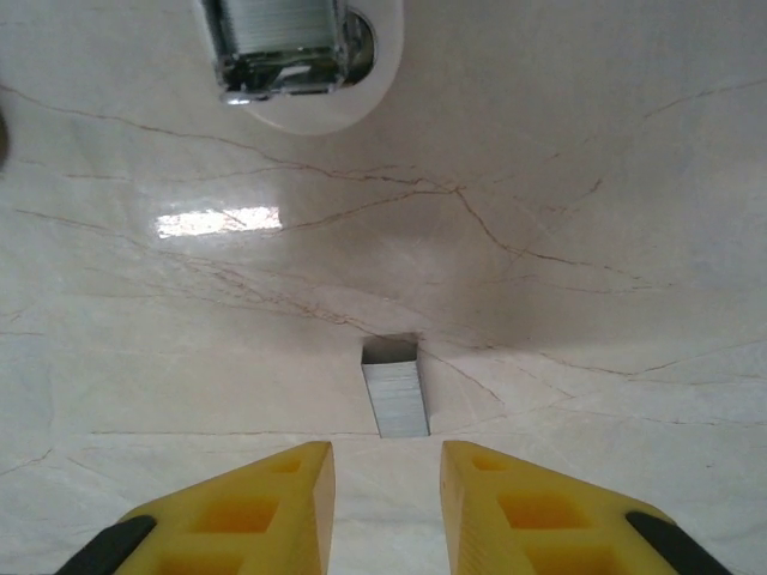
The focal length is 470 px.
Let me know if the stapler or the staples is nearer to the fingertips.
staples
